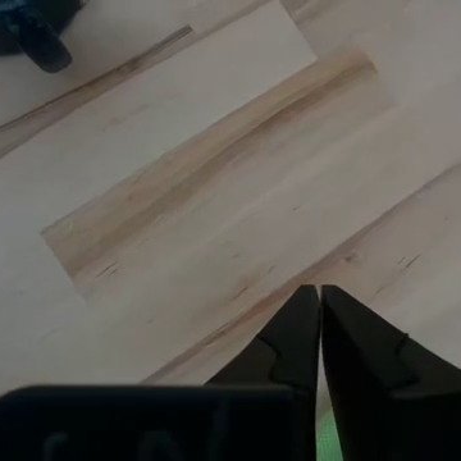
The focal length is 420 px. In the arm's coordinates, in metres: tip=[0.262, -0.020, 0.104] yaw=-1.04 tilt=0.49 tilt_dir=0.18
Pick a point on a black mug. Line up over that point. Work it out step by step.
Black mug: pixel (27, 32)
Going straight down, the gripper lands at: (262, 292)
Gap right in the image ~ -0.102 m
Gap up in the image ~ 0.104 m
Image right, in the arm's axes = (cos(yaw), sin(yaw)) = (cos(-1.04), sin(-1.04)) = (0.506, -0.862)
Image up, in the arm's axes = (-sin(yaw), cos(yaw)) = (0.862, 0.506)
Move = gap right * image right + gap up * image up = -0.102 * (0.506, -0.862) + 0.104 * (0.862, 0.506) = (0.038, 0.141) m
Target = tip + move = (0.262, -0.020) + (0.038, 0.141) = (0.300, 0.121) m
Length of the move = sqrt(0.038**2 + 0.141**2) = 0.146 m
Lined up before the move (within 0.02 m)? 0.146 >= 0.02, so no
